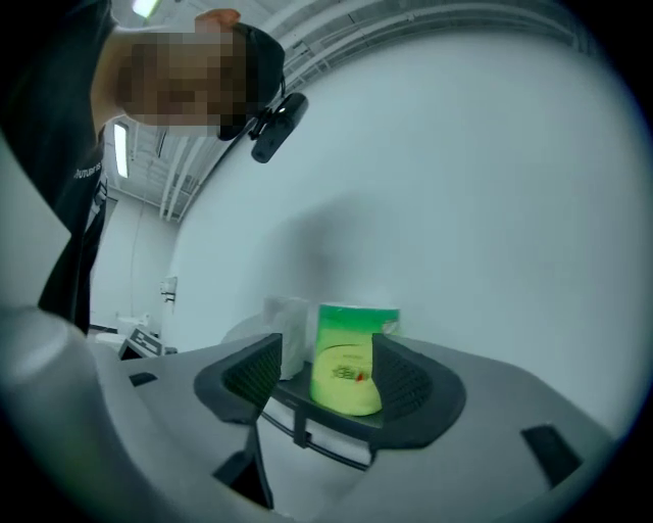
In this photo, of the spot at pixel x=242, y=185 and the old roll at x=291, y=327, the one closer to the camera is the old roll at x=291, y=327.
The distance from the camera to the new roll at x=347, y=357 is 117 millimetres.
Measured from the camera, the spot at pixel x=240, y=222 is 512 millimetres away.
The estimated depth of the spot at pixel x=246, y=202 from the camera is 532 millimetres.
Between the spot at pixel x=323, y=177 and the spot at pixel x=233, y=307, the more distant from the lens is the spot at pixel x=233, y=307.
Looking at the spot at pixel x=212, y=161 and the spot at pixel x=354, y=185, the camera sits closer to the spot at pixel x=354, y=185.
